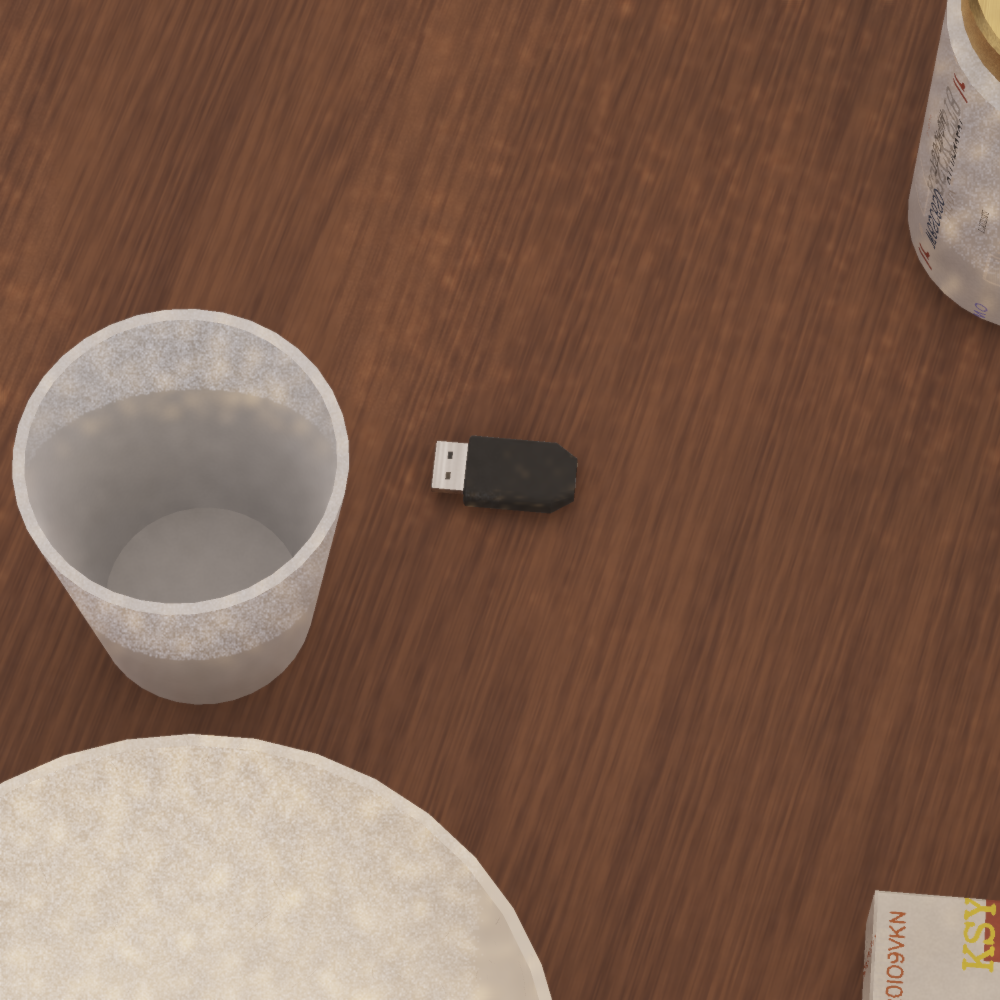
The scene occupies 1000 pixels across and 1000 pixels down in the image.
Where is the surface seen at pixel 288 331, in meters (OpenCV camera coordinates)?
(-0.059, -0.047, 1.134)

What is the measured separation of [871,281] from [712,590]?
10.4 centimetres

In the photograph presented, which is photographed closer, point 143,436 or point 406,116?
point 143,436

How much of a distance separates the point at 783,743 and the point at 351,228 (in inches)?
7.61

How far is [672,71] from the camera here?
1168 mm

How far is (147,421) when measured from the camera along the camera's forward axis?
3.502ft

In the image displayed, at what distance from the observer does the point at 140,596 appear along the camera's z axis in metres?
1.097

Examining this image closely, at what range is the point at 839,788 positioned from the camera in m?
1.080

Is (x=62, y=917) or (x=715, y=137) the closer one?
(x=62, y=917)

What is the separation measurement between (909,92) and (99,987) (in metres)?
0.346

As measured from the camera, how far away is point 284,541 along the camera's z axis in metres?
1.102

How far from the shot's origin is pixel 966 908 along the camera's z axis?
1.036 m

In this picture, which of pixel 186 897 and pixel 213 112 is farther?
pixel 213 112

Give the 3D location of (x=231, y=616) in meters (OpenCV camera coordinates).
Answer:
(-0.066, 0.029, 1.010)

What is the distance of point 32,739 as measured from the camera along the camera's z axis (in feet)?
3.559

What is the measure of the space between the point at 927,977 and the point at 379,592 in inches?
7.26

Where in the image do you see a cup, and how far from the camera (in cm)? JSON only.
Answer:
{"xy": [186, 496], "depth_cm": 110.2}

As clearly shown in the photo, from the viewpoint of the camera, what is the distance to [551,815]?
42.38 inches
